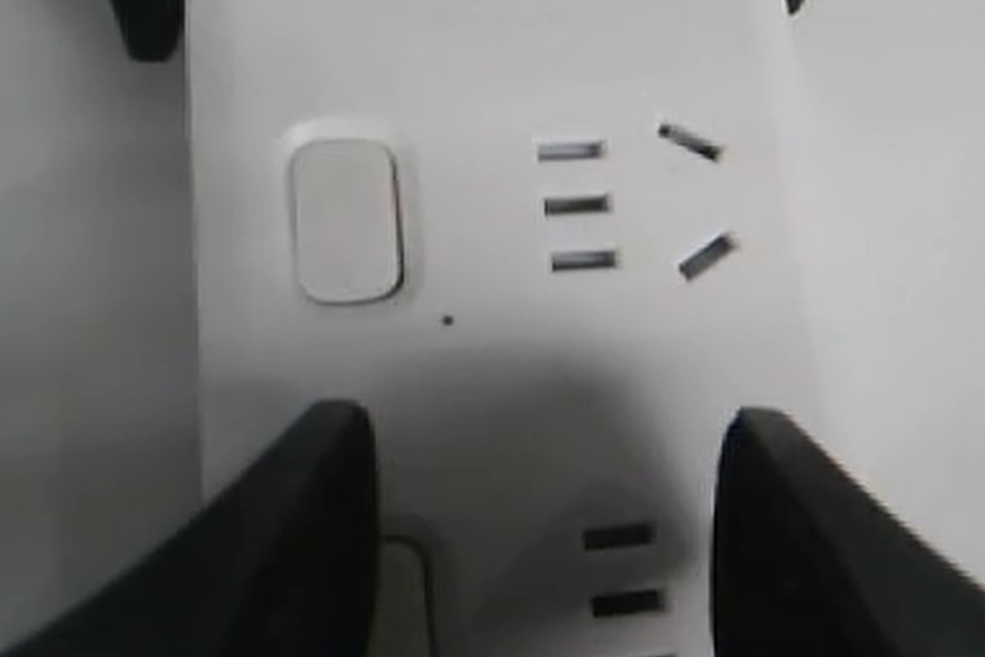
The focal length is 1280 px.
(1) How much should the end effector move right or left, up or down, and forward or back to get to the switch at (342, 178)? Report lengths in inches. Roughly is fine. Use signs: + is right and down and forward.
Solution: (-1, -1, 1)
